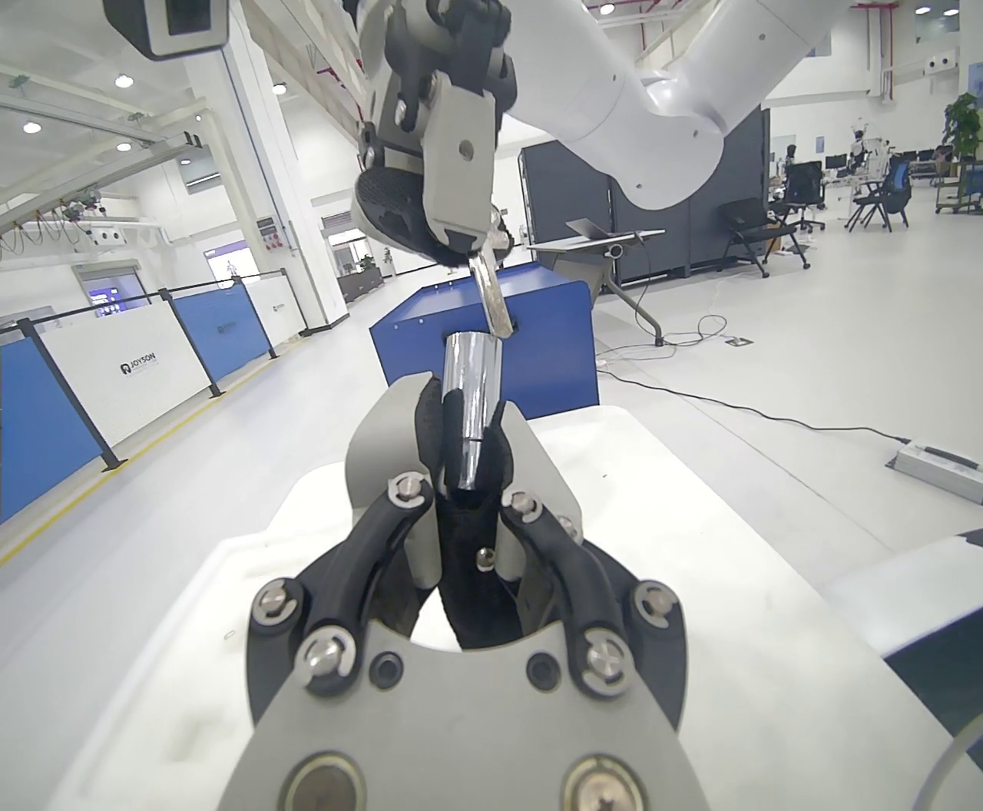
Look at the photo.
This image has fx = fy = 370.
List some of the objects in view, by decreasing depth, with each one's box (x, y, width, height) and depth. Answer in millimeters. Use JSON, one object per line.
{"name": "black office chair", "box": [782, 161, 44, 72], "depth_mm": 4528}
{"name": "dark gray partition panel", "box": [611, 179, 79, 104], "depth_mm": 3905}
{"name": "dark gray partition panel", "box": [520, 141, 93, 101], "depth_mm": 3709}
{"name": "black office chair", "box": [719, 197, 91, 81], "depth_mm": 3613}
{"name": "dark gray partition panel", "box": [689, 110, 80, 156], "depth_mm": 3530}
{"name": "blue and white barrier", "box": [0, 273, 306, 248], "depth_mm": 2466}
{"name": "laptop", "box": [564, 218, 50, 22], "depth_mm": 2440}
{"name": "gray folding table", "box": [528, 229, 137, 117], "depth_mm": 2423}
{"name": "blue box", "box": [370, 263, 229, 156], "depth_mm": 694}

